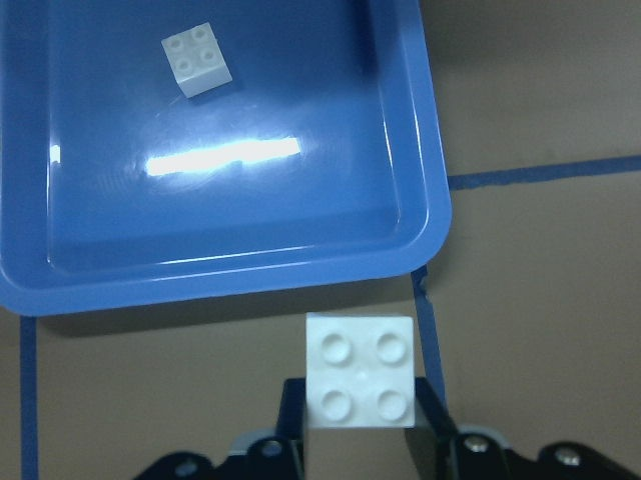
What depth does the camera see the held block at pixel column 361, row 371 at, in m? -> The depth is 0.136 m.
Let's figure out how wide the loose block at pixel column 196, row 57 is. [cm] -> 3.1 cm or so.
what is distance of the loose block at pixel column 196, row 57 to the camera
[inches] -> That's 11.1 in.
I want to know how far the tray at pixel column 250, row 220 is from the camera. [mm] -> About 284 mm.
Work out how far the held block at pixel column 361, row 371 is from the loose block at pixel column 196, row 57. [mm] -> 226 mm
